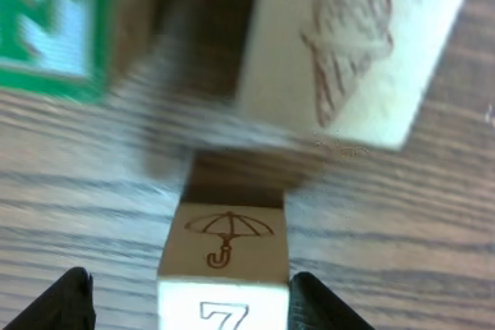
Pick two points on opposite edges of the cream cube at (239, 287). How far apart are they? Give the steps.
Physical size ≈ 2.8 cm
Edges: (158, 282), (287, 290)
Size in the image = √((287 - 158)² + (290 - 282)²) = 129 px
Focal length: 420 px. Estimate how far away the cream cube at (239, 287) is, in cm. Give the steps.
Depth = focal length × physical size / size in the image = 420 × 2.8 / 129 = 9.1 cm
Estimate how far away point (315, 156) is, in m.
0.108
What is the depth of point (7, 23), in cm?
7.1
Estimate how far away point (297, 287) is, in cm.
8.7
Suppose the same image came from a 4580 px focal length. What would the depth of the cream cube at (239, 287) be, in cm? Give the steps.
Depth = focal length × physical size / size in the image = 4580 × 2.8 / 129 = 99.4 cm
